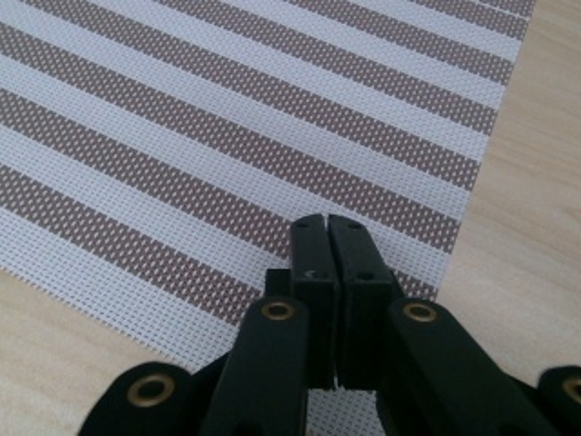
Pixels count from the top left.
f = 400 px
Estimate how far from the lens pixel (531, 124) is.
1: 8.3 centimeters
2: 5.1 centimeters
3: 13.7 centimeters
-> 3
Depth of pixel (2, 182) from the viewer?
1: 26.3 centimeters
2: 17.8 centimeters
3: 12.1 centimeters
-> 3
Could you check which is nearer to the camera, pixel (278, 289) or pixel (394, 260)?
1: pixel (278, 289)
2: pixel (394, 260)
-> 1
